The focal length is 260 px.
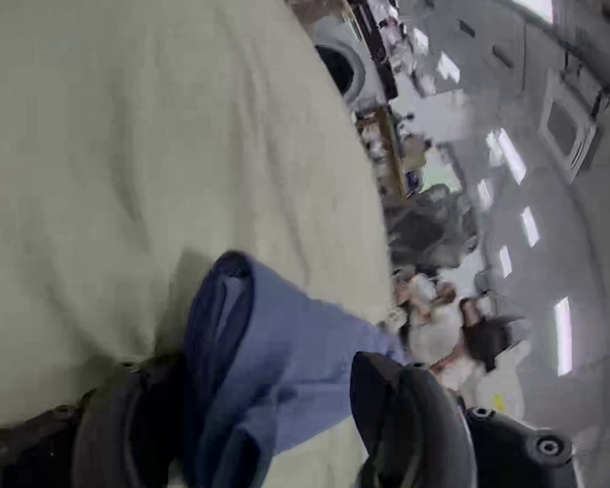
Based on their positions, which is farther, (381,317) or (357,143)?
(357,143)

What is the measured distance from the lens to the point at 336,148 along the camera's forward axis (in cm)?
50.0

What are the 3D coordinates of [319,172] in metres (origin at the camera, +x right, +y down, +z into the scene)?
(0.021, -0.099, 0.344)

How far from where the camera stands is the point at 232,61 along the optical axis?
17.0 centimetres

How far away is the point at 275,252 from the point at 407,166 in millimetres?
1833

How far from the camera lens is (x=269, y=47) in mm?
263

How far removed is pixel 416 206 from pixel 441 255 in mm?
323

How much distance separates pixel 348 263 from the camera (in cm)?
40.6

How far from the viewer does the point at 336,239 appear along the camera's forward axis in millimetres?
361

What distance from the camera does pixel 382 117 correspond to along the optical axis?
1.351 metres

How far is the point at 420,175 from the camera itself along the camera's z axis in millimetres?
2231

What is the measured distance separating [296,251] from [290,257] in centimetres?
1.4

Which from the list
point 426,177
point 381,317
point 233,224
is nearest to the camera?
point 233,224

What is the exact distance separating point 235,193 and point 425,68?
8.783 metres

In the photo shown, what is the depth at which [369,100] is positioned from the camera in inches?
49.45

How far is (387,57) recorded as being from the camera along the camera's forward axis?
1.017 m

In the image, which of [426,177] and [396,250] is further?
[426,177]

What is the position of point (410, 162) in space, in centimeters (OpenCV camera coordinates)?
(77.3, -58.3, 171.6)

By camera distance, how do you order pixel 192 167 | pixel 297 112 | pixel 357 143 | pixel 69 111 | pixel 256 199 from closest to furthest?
pixel 69 111, pixel 192 167, pixel 256 199, pixel 297 112, pixel 357 143

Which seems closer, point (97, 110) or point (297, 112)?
point (97, 110)

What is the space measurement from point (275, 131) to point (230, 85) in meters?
0.070

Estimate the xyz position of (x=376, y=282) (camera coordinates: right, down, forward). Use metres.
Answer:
(0.205, 0.109, 0.709)

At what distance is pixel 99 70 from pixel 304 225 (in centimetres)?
21.1
